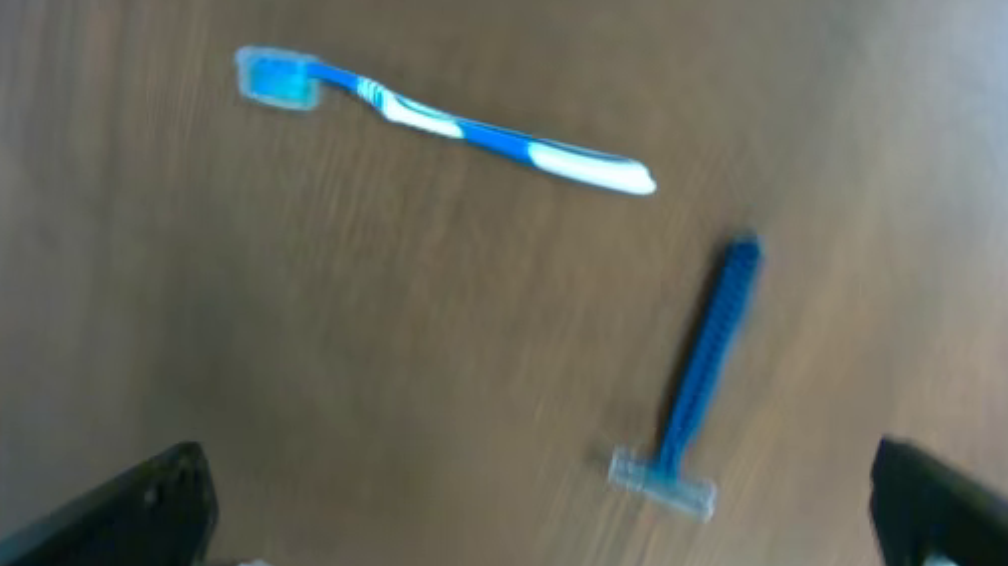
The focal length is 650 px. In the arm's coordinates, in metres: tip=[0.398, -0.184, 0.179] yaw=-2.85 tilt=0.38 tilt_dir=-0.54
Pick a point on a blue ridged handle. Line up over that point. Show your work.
Blue ridged handle: pixel (739, 271)
Where the gripper would land: (643, 259)
Gap right in the image: about 0.039 m
Gap up in the image: about -0.002 m
Image right, in the arm's axes = (cos(yaw), sin(yaw)) = (cos(-2.85), sin(-2.85)) = (-0.958, -0.287)
Image up, in the arm's axes = (-sin(yaw), cos(yaw)) = (0.287, -0.958)
Move = gap right * image right + gap up * image up = 0.039 * (-0.958, -0.287) + (-0.002) * (0.287, -0.958) = (-0.038, -0.009) m
New position = tip + move = (0.398, -0.184) + (-0.038, -0.009) = (0.360, -0.193) m
Length of the move = sqrt((-0.038)^2 + (-0.009)^2) = 0.039 m
Already lined up (within 0.02 m)? 0.039 >= 0.02, so no
